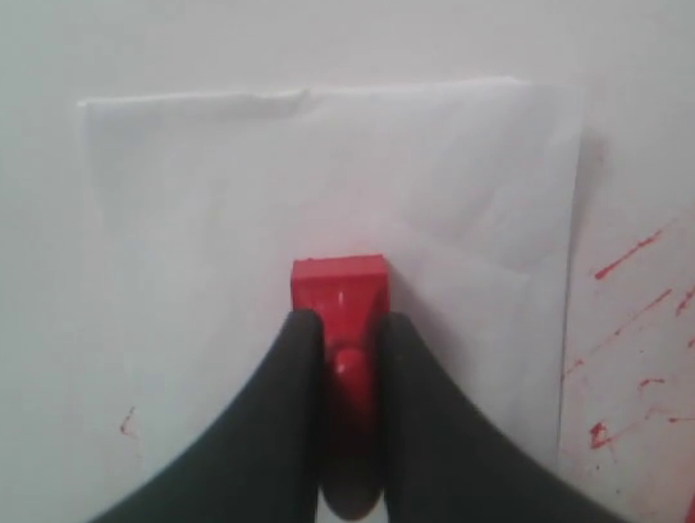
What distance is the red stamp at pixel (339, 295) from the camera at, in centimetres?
12.0 centimetres
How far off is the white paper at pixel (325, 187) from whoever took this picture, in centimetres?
12.2 centimetres
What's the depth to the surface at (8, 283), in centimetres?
12.5 centimetres
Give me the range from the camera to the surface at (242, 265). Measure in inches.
5.0 inches
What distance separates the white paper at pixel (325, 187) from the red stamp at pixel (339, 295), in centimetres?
2.1 centimetres
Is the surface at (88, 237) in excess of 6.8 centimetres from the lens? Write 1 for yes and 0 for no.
1
